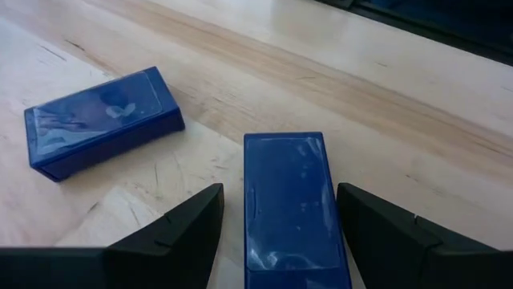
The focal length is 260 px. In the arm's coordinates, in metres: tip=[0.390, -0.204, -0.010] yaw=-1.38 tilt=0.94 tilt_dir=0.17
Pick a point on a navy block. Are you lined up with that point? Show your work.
Navy block: pixel (292, 204)
Spot straight below the gripper: (282, 192)
Offset right in the image ~ 0.002 m
Offset up in the image ~ -0.011 m
Image right, in the arm's axes = (cos(yaw), sin(yaw)) = (cos(-1.38), sin(-1.38)) = (0.190, -0.982)
Image up, in the arm's axes = (-sin(yaw), cos(yaw)) = (0.982, 0.190)
Move = offset right * image right + offset up * image up = 0.002 * (0.190, -0.982) + (-0.011) * (0.982, 0.190) = (-0.010, -0.004) m
Goal = tip + move = (0.390, -0.204) + (-0.010, -0.004) = (0.380, -0.208) m
Length of the move = sqrt((-0.010)**2 + (-0.004)**2) = 0.011 m
Lined up (within 0.02 m)? 0.011 < 0.02, so yes
